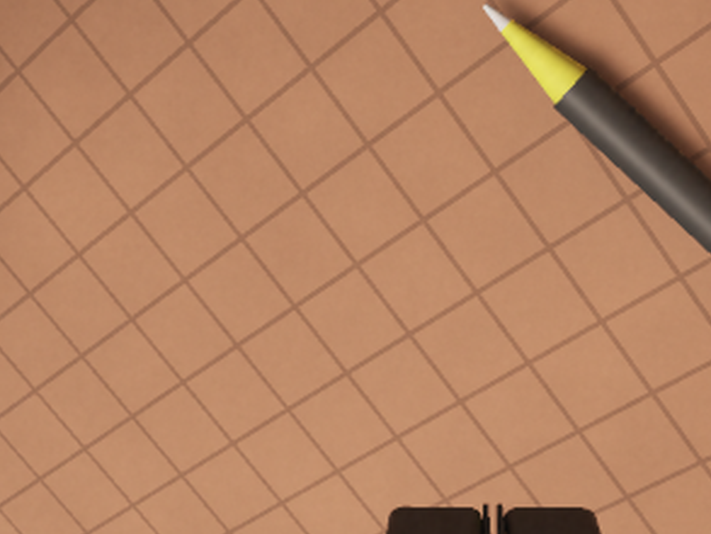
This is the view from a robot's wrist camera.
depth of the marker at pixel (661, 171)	0.246 m.
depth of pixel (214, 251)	0.315 m.
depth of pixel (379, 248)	0.296 m.
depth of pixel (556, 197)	0.272 m.
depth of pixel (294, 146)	0.294 m.
